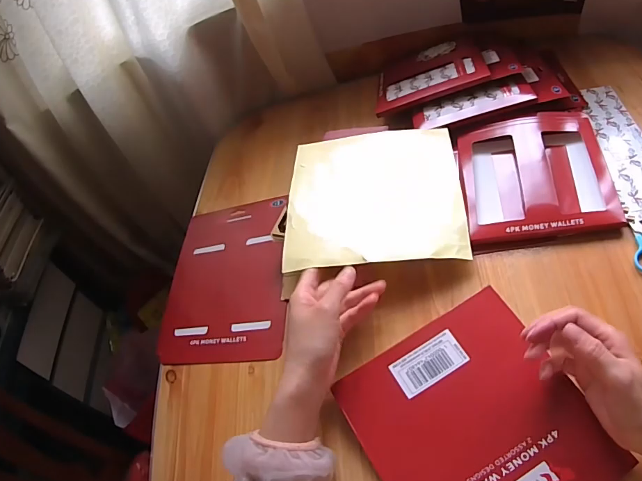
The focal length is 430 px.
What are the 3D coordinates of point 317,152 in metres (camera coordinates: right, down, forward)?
(-0.007, -0.118, 0.579)

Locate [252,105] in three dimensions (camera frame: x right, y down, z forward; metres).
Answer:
(-0.154, -0.275, 0.859)

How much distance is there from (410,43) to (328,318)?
569 millimetres

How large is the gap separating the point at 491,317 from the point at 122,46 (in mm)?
854

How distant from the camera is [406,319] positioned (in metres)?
0.45

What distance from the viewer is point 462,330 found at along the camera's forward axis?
39.5 cm

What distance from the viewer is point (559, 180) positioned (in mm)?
462

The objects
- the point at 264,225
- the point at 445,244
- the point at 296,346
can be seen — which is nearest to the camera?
the point at 296,346

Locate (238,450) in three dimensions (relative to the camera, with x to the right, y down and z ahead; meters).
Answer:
(-0.083, 0.181, 0.343)

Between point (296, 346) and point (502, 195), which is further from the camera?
point (502, 195)

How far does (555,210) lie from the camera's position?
1.429ft

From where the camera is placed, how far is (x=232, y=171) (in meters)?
0.74

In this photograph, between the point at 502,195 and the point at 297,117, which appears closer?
the point at 502,195

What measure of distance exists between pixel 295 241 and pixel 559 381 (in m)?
0.32

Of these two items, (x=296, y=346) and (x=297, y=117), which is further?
(x=297, y=117)

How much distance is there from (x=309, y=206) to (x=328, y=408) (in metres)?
0.23

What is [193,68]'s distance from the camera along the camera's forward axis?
75.4 cm

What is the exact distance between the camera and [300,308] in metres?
0.40

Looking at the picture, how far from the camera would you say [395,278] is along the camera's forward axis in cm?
48.6

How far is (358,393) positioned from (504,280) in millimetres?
198

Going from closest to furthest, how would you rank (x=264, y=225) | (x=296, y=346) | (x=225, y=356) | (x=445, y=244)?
(x=296, y=346) < (x=445, y=244) < (x=225, y=356) < (x=264, y=225)

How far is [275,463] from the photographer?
323 millimetres

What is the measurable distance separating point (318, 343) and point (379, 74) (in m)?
0.57
